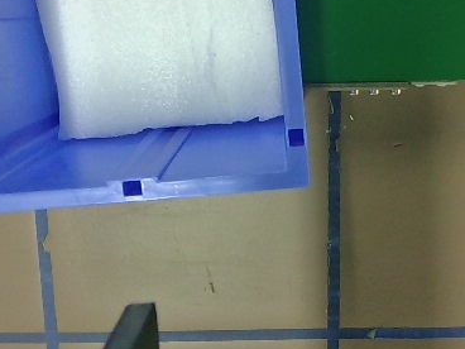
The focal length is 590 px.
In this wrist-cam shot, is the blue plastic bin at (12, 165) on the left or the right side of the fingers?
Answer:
Going by the photo, left.
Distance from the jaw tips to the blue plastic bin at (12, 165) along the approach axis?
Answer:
About 20.5 cm, forward only.
